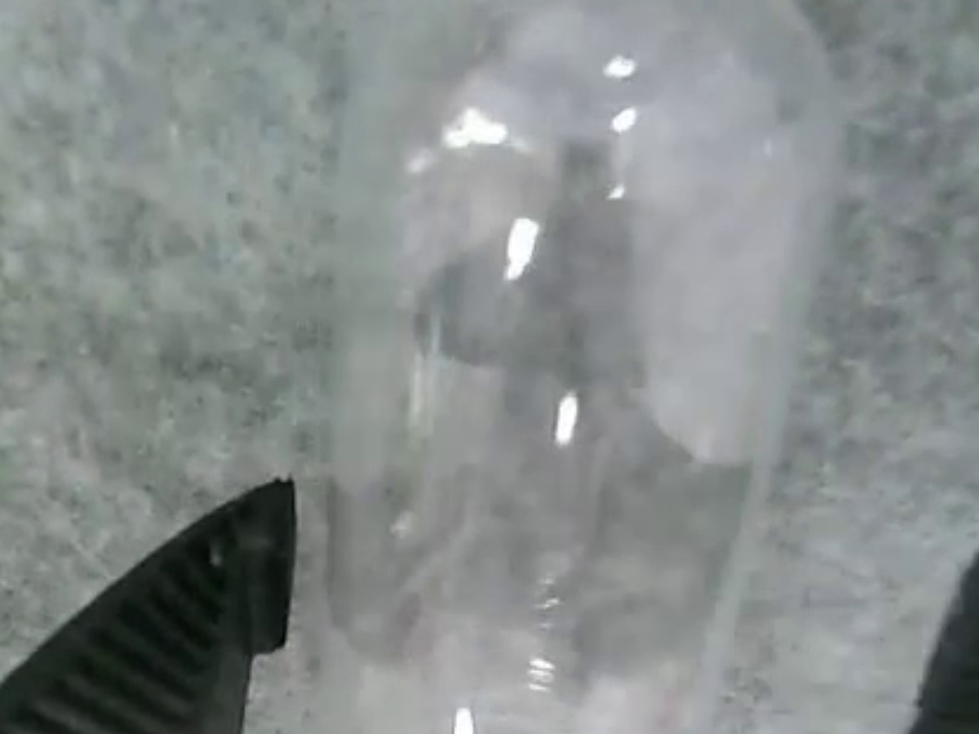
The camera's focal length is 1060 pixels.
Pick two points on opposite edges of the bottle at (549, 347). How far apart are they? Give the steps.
True span ≈ 5.5 cm
Endpoints: (337, 338), (791, 359)
Span in pixels = √((791 - 337)² + (359 - 338)²) = 454 px
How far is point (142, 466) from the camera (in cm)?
13.3
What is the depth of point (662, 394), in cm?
12.6
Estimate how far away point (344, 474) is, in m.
0.130
